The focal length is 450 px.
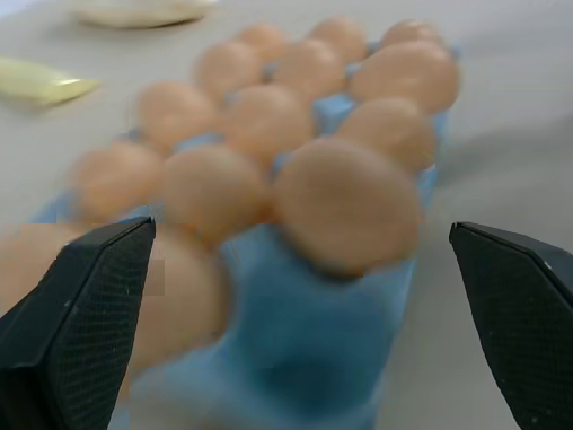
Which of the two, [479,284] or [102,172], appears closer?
[479,284]

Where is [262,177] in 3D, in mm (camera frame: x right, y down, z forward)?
(-9, -14, 162)

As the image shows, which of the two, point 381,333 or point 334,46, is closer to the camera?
point 381,333

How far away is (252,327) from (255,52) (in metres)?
0.183

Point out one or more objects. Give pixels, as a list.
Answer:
- carton (307,342)

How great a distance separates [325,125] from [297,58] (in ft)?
0.225

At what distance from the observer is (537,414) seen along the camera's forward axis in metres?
0.073

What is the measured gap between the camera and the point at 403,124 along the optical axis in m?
0.170

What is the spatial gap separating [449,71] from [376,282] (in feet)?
0.418

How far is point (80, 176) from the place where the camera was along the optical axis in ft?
0.557

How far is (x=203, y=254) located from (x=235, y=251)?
0.034 feet

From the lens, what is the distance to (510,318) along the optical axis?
0.080 m

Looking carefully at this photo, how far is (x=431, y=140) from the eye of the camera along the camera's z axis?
0.575ft

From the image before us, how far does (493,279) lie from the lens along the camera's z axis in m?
0.087

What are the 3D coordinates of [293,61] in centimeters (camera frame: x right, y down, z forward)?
(0.4, -8.6, 24.8)

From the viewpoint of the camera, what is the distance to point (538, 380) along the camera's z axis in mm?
72

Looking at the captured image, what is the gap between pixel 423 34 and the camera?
0.252m
